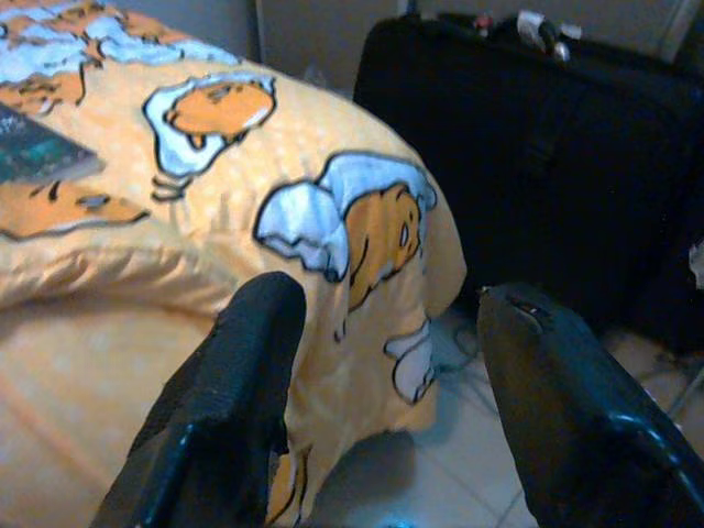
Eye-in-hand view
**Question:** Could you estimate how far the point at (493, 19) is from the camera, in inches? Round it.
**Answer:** 35 in

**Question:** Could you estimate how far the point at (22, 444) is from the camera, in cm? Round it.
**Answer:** 24 cm

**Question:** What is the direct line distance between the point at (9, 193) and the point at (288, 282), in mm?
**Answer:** 331 mm

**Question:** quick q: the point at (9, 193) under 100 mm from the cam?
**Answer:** no

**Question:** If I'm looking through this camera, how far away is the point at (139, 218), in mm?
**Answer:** 312 mm

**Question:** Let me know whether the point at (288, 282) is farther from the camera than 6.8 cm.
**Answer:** yes

